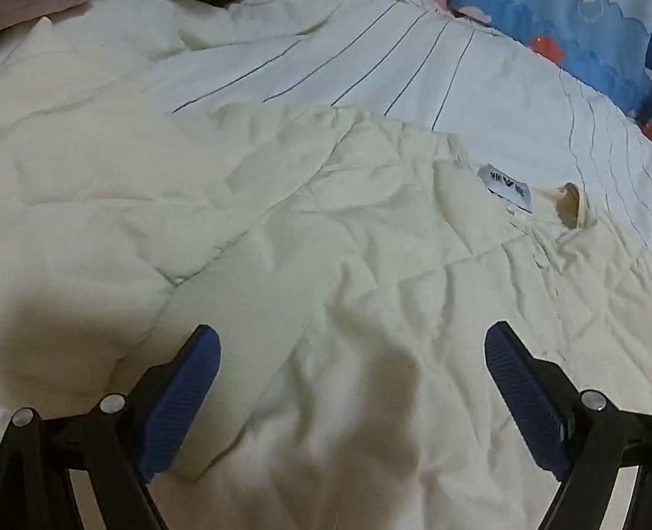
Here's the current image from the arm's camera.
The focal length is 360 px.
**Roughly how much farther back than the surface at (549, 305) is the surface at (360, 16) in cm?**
About 28.5 cm.

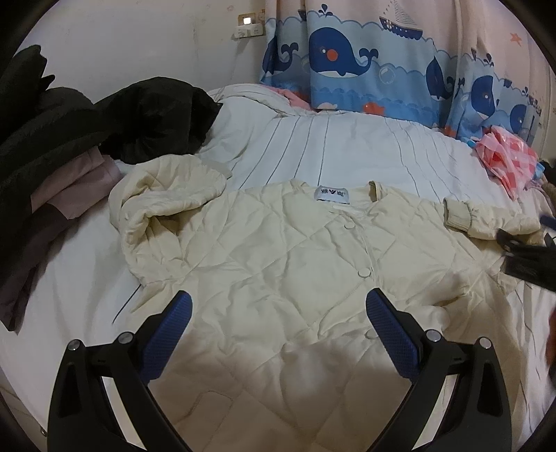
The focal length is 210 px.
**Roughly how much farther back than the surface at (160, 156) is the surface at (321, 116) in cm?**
About 33.2 cm.

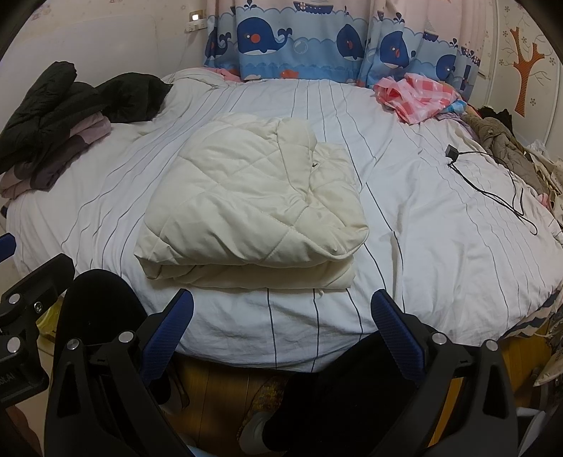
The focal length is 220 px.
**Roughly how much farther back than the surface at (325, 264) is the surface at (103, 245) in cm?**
About 5.2 cm.

